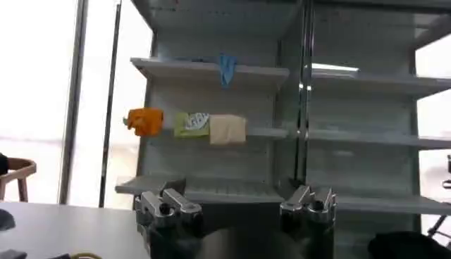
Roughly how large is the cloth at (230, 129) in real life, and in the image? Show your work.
Physical size ≈ 18.6 cm
Endpoints: (210, 129), (245, 129)
Apparent size = 245 − 210 = 35 px
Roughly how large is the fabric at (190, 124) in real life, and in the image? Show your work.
Physical size ≈ 17.9 cm
Endpoints: (175, 124), (208, 124)
Apparent size = 208 − 175 = 33 px
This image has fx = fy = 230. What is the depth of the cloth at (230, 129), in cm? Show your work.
Depth = focal length × physical size ÷ apparent size = 230 × 18.6 ÷ 35 = 122.2 cm
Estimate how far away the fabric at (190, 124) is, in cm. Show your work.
Depth = focal length × physical size ÷ apparent size = 230 × 17.9 ÷ 33 = 124.8 cm
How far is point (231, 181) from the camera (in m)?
1.523
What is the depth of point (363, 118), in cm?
160.7
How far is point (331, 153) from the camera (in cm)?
159.3
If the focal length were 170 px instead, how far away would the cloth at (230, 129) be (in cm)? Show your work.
Depth = focal length × physical size ÷ apparent size = 170 × 18.6 ÷ 35 = 90.3 cm
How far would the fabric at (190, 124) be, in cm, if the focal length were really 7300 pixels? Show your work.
Depth = focal length × physical size ÷ apparent size = 7300 × 17.9 ÷ 33 = 3959.7 cm
